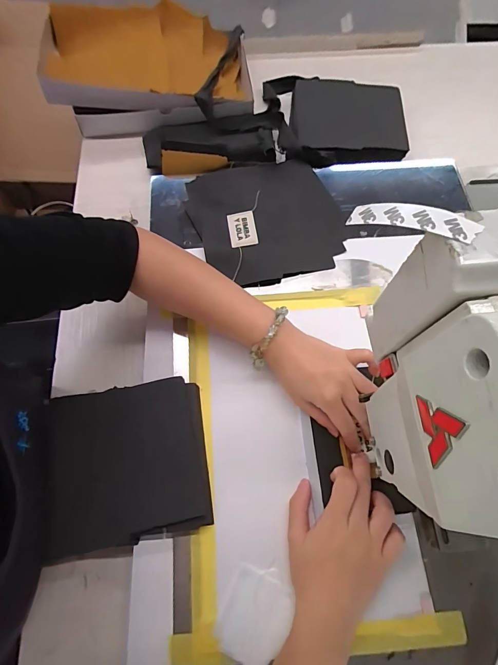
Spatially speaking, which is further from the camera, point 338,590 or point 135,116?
point 135,116

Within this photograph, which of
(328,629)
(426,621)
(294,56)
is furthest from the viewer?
(294,56)

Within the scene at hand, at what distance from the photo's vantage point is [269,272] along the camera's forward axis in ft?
1.449

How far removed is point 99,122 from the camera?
535 millimetres

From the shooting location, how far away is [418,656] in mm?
309

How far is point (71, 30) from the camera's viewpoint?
54.6 centimetres

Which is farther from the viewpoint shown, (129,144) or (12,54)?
(12,54)

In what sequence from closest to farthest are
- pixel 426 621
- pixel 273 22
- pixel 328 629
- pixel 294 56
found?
pixel 328 629 → pixel 426 621 → pixel 294 56 → pixel 273 22

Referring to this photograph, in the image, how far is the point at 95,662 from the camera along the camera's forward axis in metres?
0.319

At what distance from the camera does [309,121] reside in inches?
25.55

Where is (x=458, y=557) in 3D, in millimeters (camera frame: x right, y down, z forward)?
(199, 213, 329)

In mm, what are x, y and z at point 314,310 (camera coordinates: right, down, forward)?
(82, -28, 432)

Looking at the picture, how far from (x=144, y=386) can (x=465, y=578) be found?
1.205ft

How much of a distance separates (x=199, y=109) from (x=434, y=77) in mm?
440

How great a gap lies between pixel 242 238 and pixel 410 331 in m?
0.277

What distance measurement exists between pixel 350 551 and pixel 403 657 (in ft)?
0.363

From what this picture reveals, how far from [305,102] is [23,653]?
826 millimetres

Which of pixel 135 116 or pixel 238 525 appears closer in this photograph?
pixel 238 525

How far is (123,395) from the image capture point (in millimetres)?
383

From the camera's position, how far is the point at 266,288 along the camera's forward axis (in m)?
0.439

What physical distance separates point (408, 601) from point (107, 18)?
0.861 m

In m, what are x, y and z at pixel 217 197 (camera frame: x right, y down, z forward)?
(-0.042, -0.182, 0.468)

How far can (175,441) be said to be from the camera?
14.98 inches
